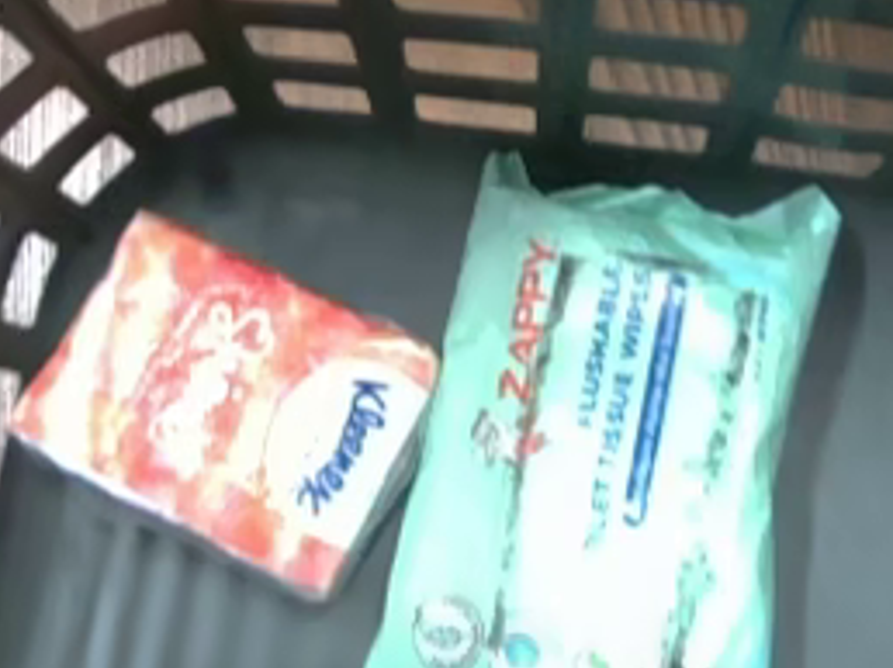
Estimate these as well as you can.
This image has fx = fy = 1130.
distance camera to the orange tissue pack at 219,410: 0.226 m
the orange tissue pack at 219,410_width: 0.074 m
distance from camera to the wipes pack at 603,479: 0.223 m
